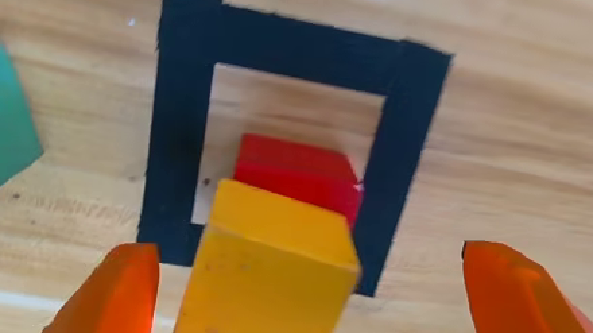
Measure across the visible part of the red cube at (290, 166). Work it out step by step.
Actual span ~ 4.5 cm
Edges: (240, 147), (361, 195)
Span in pixels = sqrt((361 - 240)**2 + (195 - 147)**2) = 130 px
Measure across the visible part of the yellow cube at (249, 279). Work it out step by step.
Actual span ~ 3.9 cm
Edges: (194, 262), (342, 308)
Span in pixels = sqrt((342 - 194)**2 + (308 - 262)**2) = 155 px
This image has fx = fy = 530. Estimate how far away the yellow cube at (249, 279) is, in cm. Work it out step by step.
Depth = focal length * actual span / span in pixels = 530 * 3.9 / 155 = 13.3 cm
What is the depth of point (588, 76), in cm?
19.1
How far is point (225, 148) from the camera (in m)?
0.199
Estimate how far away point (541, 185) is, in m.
0.209
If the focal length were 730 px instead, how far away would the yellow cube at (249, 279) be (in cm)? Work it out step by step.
Depth = focal length * actual span / span in pixels = 730 * 3.9 / 155 = 18.4 cm
